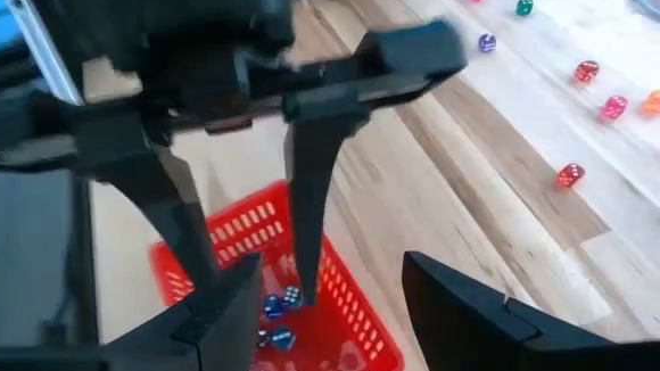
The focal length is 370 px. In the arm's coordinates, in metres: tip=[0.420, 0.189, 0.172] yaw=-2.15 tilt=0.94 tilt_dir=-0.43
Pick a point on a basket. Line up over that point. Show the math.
Basket: pixel (343, 361)
Spot straight below the gripper: (368, 358)
Error right in the picture ≈ -0.019 m
Error up in the picture ≈ 0.001 m
Picture right, in the arm's axes = (cos(yaw), sin(yaw)) = (cos(-2.15), sin(-2.15)) = (-0.547, -0.837)
Picture up, in the arm's axes = (-sin(yaw), cos(yaw)) = (0.837, -0.547)
Move = error right · picture right + error up · picture up = -0.019 · (-0.547, -0.837) + 0.001 · (0.837, -0.547) = (0.011, 0.015) m
Goal = tip + move = (0.420, 0.189) + (0.011, 0.015) = (0.431, 0.204) m
Distance to move = √(0.011² + 0.015²) = 0.019 m
Lined up to begin with (within 0.02 m)? 0.019 < 0.02, so yes
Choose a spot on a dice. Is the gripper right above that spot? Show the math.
Dice: pixel (285, 337)
Spot straight below the gripper: (368, 358)
Error right in the picture ≈ -0.057 m
Error up in the picture ≈ 0.016 m
Picture right, in the arm's axes = (cos(yaw), sin(yaw)) = (cos(-2.15), sin(-2.15)) = (-0.547, -0.837)
Picture up, in the arm's axes = (-sin(yaw), cos(yaw)) = (0.837, -0.547)
Move = error right · picture right + error up · picture up = -0.057 · (-0.547, -0.837) + 0.016 · (0.837, -0.547) = (0.045, 0.039) m
Goal = tip + move = (0.420, 0.189) + (0.045, 0.039) = (0.465, 0.228) m
Distance to move = √(0.045² + 0.039²) = 0.060 m
Lined up (within 0.02 m)? 0.060 ≥ 0.02, so no
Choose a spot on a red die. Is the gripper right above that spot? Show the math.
Red die: pixel (572, 172)
Spot straight below the gripper: (368, 358)
Error right in the picture ≈ 0.179 m
Error up in the picture ≈ 0.139 m
Picture right, in the arm's axes = (cos(yaw), sin(yaw)) = (cos(-2.15), sin(-2.15)) = (-0.547, -0.837)
Picture up, in the arm's axes = (-sin(yaw), cos(yaw)) = (0.837, -0.547)
Move = error right · picture right + error up · picture up = 0.179 · (-0.547, -0.837) + 0.139 · (0.837, -0.547) = (0.018, -0.226) m
Goal = tip + move = (0.420, 0.189) + (0.018, -0.226) = (0.438, -0.037) m
Distance to move = √(0.018² + (-0.226)²) = 0.227 m
Lined up (within 0.02 m)? 0.227 ≥ 0.02, so no
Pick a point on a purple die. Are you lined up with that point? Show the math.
Purple die: pixel (486, 42)
Spot straight below the gripper: (368, 358)
Error right in the picture ≈ 0.156 m
Error up in the picture ≈ 0.316 m
Picture right, in the arm's axes = (cos(yaw), sin(yaw)) = (cos(-2.15), sin(-2.15)) = (-0.547, -0.837)
Picture up, in the arm's axes = (-sin(yaw), cos(yaw)) = (0.837, -0.547)
Move = error right · picture right + error up · picture up = 0.156 · (-0.547, -0.837) + 0.316 · (0.837, -0.547) = (0.179, -0.303) m
Goal = tip + move = (0.420, 0.189) + (0.179, -0.303) = (0.599, -0.114) m
Distance to move = √(0.179² + (-0.303)²) = 0.352 m
Lined up (within 0.02 m)? 0.352 ≥ 0.02, so no
